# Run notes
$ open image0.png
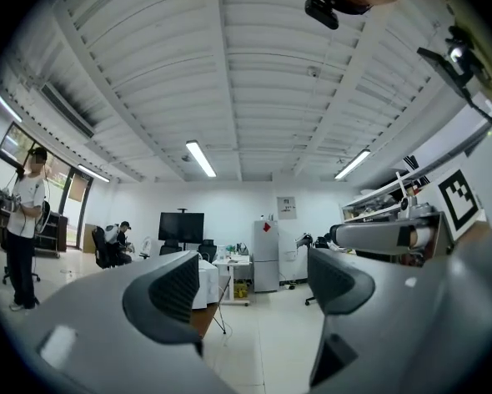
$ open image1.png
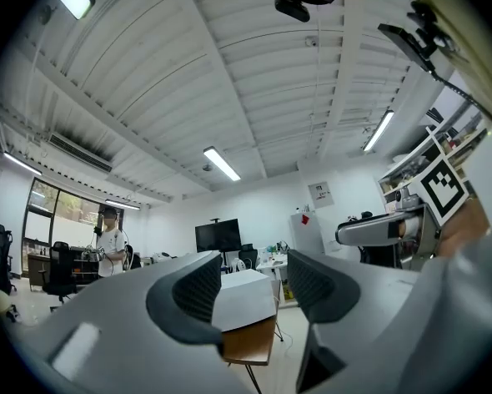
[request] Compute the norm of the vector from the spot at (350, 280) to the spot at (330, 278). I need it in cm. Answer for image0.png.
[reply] Approx. 1.8 cm
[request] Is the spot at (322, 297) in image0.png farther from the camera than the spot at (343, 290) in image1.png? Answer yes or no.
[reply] Yes
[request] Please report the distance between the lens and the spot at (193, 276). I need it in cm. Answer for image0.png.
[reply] Approx. 7.6 cm
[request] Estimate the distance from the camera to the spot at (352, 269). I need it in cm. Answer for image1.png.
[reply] Approx. 4.7 cm
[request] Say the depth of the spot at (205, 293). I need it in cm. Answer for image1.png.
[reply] Approx. 6.9 cm
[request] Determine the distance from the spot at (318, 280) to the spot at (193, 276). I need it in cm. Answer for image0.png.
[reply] Approx. 8.3 cm
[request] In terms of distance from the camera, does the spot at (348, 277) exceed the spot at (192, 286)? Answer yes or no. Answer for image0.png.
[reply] No
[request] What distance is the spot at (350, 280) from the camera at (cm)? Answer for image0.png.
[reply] Approx. 3.9 cm
